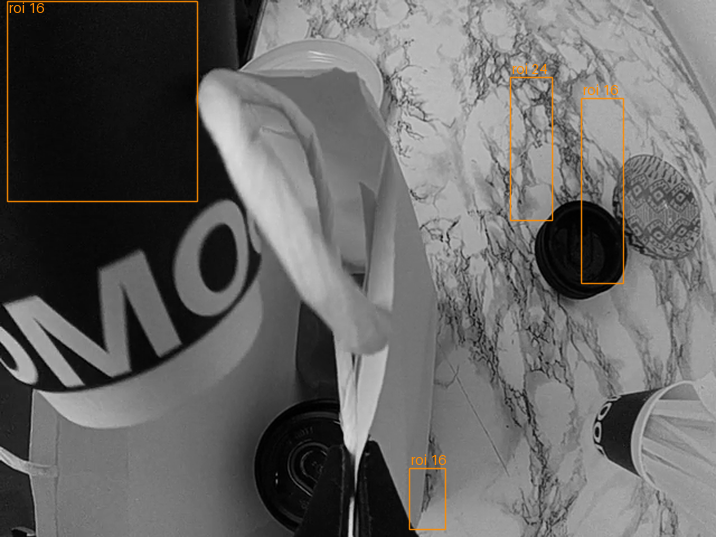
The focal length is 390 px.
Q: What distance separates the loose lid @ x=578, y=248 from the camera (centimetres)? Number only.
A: 32.6
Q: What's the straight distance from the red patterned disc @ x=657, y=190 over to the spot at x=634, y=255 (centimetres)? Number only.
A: 8.3
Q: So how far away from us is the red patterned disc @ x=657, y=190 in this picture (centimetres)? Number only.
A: 33.8
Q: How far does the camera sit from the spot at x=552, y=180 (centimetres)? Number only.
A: 38.1
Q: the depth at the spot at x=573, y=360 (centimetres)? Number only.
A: 32.7
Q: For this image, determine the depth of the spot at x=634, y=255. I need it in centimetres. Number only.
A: 34.6
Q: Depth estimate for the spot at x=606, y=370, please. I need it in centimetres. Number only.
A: 31.9
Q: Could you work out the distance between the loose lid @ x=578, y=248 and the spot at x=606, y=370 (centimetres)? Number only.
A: 12.8
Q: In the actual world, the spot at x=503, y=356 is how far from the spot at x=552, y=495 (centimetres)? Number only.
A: 15.2
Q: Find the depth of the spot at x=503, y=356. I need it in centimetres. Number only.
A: 33.8
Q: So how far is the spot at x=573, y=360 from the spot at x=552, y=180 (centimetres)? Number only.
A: 19.5
